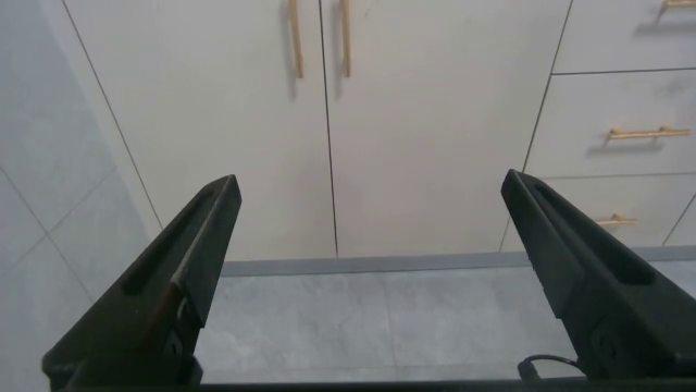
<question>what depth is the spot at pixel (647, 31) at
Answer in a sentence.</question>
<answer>The depth of the spot at pixel (647, 31) is 63 centimetres.</answer>
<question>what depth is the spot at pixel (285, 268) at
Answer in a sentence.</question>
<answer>The depth of the spot at pixel (285, 268) is 100 centimetres.</answer>
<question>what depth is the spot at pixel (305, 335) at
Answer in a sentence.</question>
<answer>The depth of the spot at pixel (305, 335) is 91 centimetres.</answer>
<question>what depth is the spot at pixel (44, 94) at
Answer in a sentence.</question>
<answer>The depth of the spot at pixel (44, 94) is 56 centimetres.</answer>
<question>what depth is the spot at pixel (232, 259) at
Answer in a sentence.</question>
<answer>The depth of the spot at pixel (232, 259) is 92 centimetres.</answer>
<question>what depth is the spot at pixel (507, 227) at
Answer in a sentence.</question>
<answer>The depth of the spot at pixel (507, 227) is 90 centimetres.</answer>
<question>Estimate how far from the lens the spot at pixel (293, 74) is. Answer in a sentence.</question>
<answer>Looking through the camera, the spot at pixel (293, 74) is about 64 centimetres away.</answer>
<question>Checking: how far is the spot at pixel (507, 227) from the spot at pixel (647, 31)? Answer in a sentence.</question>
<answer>The vector from the spot at pixel (507, 227) to the spot at pixel (647, 31) has a length of 47 centimetres.</answer>
